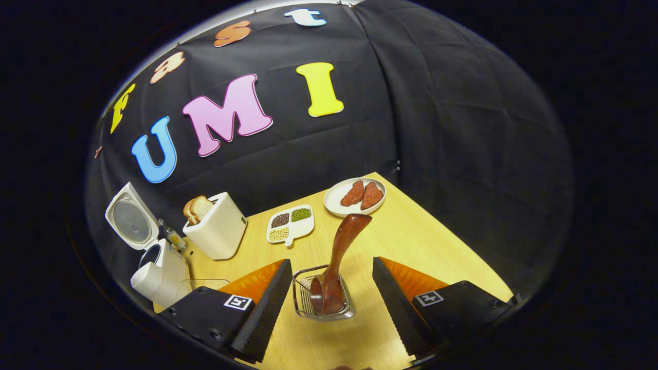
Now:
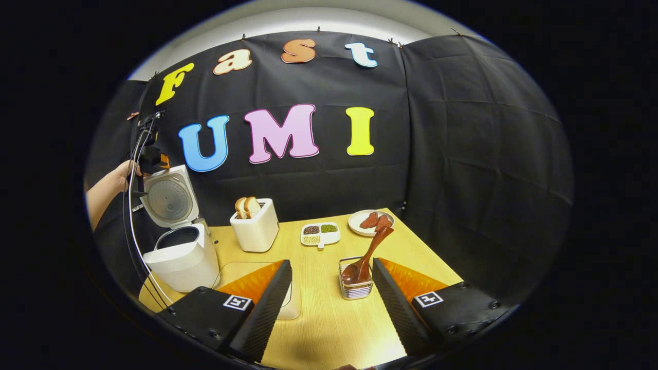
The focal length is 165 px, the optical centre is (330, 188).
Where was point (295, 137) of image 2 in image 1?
[240, 114]
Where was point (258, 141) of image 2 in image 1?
[202, 131]
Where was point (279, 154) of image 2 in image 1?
[228, 137]
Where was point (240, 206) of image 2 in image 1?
[187, 211]
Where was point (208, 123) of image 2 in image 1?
[152, 130]
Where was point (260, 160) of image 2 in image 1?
[209, 151]
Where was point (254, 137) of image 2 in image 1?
[196, 128]
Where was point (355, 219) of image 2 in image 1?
[334, 195]
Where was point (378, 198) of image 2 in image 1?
[364, 161]
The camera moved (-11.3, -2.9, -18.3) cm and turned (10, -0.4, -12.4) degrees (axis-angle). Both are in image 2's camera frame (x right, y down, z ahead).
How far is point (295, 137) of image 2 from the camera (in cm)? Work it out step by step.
In image 1: (240, 114)
Lens distortion: too large to triangulate
Depth ≈ 77.2 cm
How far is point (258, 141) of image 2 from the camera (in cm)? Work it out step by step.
In image 1: (202, 131)
Lens distortion: too large to triangulate
Depth ≈ 73.0 cm
